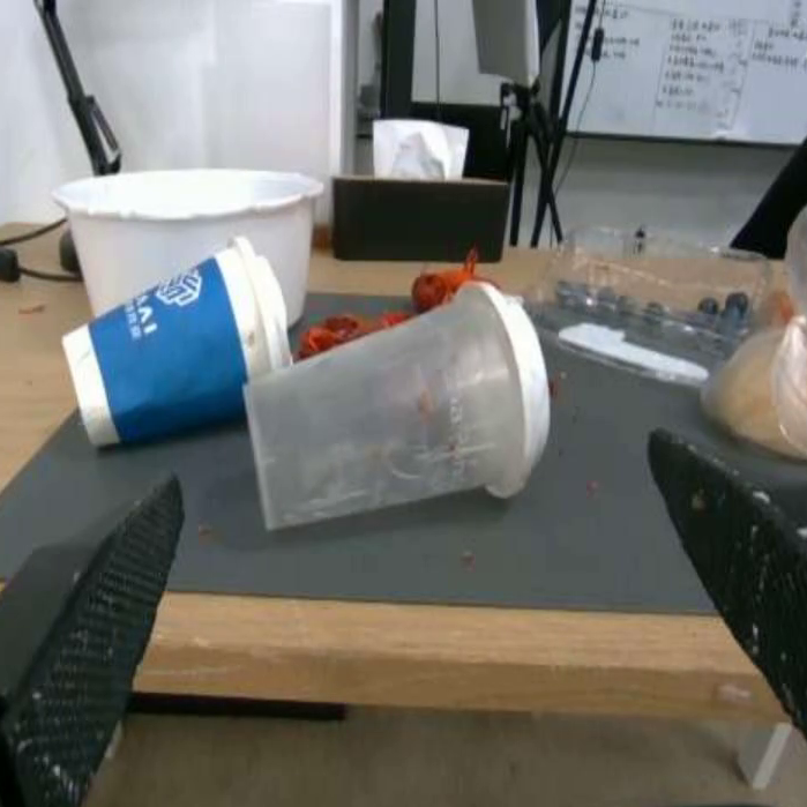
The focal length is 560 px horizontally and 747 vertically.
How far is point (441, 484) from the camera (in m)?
0.29
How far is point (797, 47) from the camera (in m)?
2.27
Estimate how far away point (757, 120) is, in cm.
236.0
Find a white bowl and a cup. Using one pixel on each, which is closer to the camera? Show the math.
White bowl: at (143, 226), depth: about 40.8 cm
Cup: at (428, 408), depth: about 27.1 cm
Comparison: 27.1 < 40.8
Answer: cup
